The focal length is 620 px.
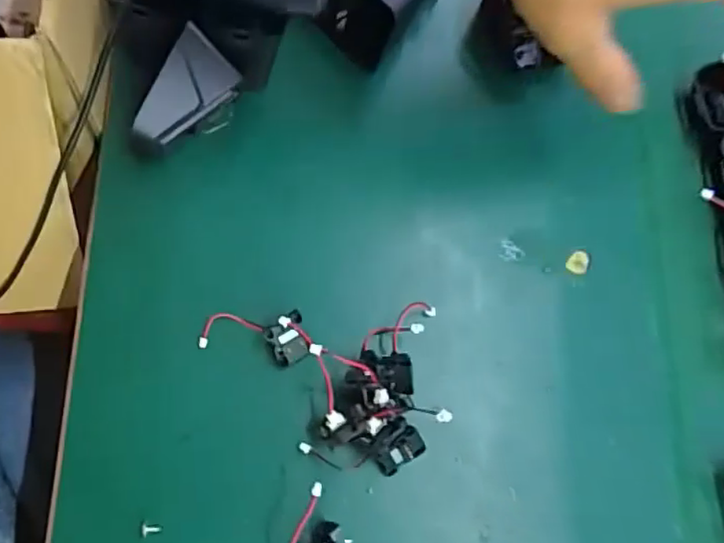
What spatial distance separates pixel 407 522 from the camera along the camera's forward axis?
0.975 ft

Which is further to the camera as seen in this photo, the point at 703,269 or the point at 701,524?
the point at 703,269

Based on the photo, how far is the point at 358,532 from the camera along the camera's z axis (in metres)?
0.292

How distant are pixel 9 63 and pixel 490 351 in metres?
0.269

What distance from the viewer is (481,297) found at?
1.111 ft

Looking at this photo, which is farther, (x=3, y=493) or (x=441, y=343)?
(x=3, y=493)

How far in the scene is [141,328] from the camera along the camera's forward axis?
0.330 m

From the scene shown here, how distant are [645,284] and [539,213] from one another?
6.8cm

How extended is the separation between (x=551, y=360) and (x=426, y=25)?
214 millimetres

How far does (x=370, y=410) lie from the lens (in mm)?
287

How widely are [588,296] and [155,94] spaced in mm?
248

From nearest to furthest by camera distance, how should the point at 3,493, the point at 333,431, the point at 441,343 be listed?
the point at 333,431
the point at 441,343
the point at 3,493

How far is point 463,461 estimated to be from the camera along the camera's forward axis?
0.307 metres

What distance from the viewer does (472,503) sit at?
11.94 inches

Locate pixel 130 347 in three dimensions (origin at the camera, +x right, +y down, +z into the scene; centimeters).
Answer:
(-13.1, 4.3, 32.9)

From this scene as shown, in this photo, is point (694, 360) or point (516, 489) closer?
point (516, 489)

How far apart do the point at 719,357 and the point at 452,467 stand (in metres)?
0.165

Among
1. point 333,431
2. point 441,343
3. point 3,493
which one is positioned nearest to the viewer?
point 333,431

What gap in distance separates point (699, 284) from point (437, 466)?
184mm

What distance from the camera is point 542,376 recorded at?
33.1cm

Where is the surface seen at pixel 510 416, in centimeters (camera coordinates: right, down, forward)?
(7.0, 7.3, 31.9)

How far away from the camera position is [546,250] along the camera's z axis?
13.80 inches

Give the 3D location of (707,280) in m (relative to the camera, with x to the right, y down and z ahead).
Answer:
(0.185, 0.006, 0.377)
